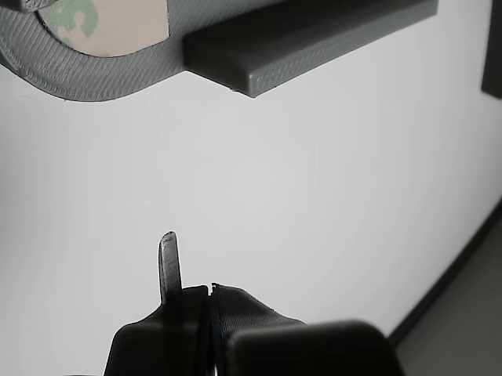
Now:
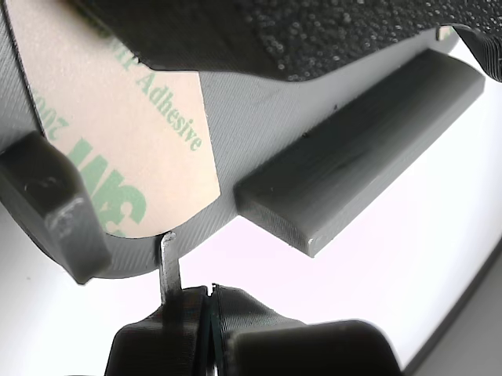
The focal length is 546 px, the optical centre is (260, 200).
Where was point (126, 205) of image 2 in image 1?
[79, 15]
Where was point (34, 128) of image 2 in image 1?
out of view
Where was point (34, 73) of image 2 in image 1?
out of view
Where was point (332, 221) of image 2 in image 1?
[275, 65]
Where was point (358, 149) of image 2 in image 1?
[306, 22]
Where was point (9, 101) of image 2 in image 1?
out of view
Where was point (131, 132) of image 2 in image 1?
out of view
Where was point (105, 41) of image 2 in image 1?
out of view
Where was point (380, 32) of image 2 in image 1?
out of view
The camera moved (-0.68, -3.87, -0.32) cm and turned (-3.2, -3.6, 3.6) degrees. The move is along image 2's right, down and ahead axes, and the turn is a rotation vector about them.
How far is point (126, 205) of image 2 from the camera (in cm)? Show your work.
Same point in image 1: (79, 15)
Lens distortion: too large to triangulate
Estimated depth ≈ 9.4 cm
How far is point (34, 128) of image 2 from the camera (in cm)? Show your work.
Same point in image 1: out of view, so can't triangulate
Estimated depth ≈ 7.4 cm
